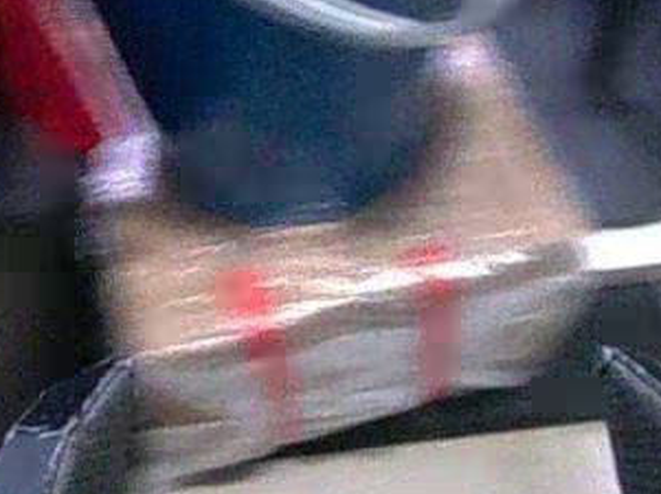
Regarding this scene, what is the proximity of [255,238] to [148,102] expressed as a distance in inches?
5.17

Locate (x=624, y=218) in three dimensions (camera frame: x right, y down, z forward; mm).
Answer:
(280, -26, 881)

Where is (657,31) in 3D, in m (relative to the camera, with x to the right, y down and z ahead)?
(0.347, -0.229, 0.989)

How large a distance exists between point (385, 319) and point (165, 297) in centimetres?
15.1

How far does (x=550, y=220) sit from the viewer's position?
62.6 cm

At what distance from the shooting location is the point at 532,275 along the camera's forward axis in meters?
0.623

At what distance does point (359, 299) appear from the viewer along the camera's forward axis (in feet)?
1.972

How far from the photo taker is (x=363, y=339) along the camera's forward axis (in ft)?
2.063

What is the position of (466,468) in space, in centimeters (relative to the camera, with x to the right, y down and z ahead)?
(12.1, 20.0, 80.9)

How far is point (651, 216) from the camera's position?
88.2 cm

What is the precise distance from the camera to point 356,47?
1.539 feet

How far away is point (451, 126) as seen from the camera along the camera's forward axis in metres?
0.675

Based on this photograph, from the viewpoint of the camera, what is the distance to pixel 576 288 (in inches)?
25.59

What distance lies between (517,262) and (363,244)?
103 mm

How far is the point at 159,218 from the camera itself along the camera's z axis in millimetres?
636
